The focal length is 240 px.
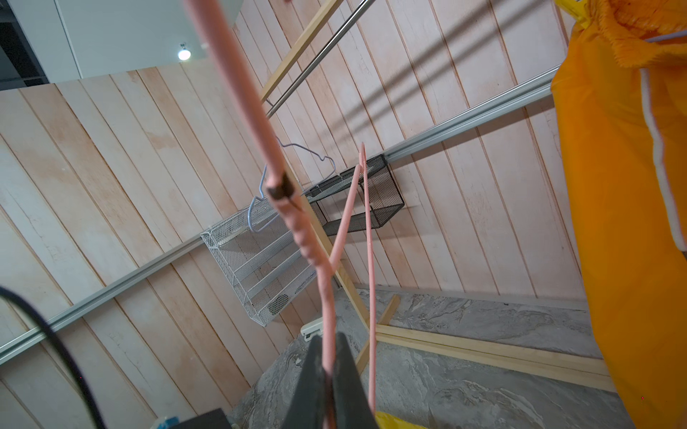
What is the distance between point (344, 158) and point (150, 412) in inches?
32.09

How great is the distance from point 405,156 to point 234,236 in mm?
507

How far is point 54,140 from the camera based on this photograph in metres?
0.591

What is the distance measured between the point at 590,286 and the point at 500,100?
0.913 ft

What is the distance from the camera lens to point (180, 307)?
68.7 cm

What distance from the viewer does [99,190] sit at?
2.053 ft

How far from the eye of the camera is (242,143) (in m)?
0.862

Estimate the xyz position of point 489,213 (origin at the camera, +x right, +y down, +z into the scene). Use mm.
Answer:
(337, 3, 506)

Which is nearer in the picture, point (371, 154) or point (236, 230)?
point (371, 154)

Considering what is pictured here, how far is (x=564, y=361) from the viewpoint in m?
0.342

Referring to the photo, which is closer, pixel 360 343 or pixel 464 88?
pixel 464 88

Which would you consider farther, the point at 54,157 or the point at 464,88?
the point at 54,157

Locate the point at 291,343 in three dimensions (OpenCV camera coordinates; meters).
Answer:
(-0.128, 0.405, 0.793)

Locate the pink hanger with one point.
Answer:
[323, 290]

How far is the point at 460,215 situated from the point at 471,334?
0.776 ft

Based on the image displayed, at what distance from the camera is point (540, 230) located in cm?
45.6

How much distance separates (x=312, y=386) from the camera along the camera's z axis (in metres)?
0.067

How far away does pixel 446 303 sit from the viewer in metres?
0.600
